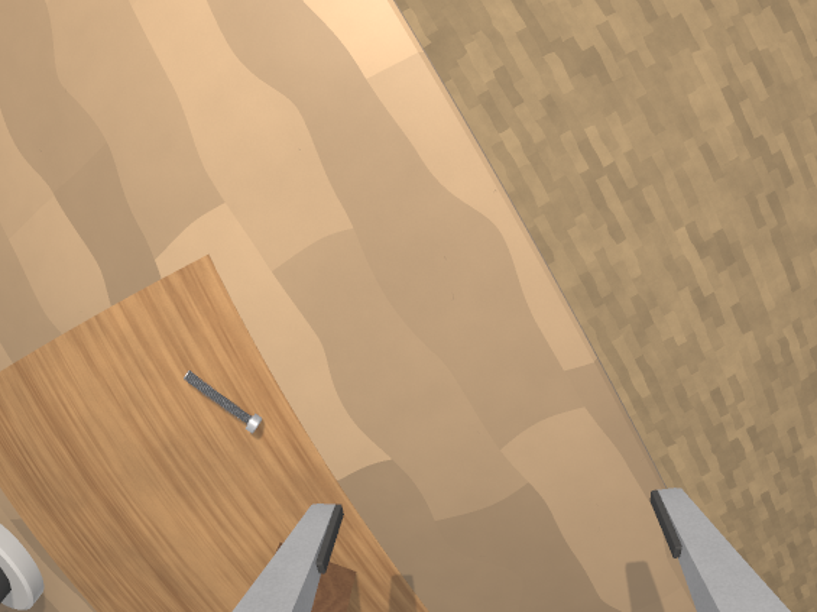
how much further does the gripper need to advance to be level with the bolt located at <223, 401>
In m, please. About 0.097 m
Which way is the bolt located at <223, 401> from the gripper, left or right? Left
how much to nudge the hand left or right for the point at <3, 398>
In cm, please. Left: 29.9 cm
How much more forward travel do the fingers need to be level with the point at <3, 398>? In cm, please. About 10.4 cm
